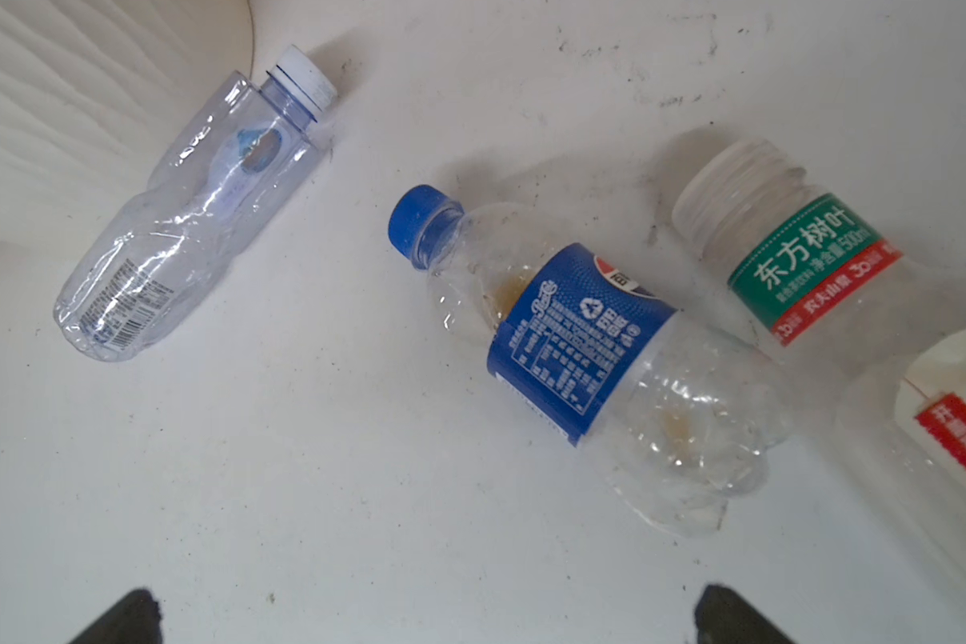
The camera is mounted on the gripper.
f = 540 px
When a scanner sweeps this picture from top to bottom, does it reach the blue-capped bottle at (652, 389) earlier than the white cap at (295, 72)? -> No
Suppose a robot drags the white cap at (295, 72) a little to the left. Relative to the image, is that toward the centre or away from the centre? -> Away from the centre
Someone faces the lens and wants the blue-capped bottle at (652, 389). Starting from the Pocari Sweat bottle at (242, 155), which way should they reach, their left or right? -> Left
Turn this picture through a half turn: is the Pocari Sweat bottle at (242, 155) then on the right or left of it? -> Right
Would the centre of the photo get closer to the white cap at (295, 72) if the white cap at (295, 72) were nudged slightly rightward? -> Yes
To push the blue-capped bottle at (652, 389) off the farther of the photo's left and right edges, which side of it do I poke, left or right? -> Right
